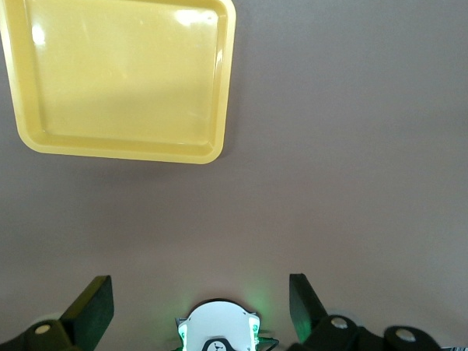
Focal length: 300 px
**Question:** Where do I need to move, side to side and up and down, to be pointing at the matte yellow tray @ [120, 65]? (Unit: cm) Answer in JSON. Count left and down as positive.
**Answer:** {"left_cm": 14.7, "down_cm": -18.8}

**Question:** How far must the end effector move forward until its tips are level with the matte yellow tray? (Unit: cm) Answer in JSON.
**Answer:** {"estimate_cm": 33.8}

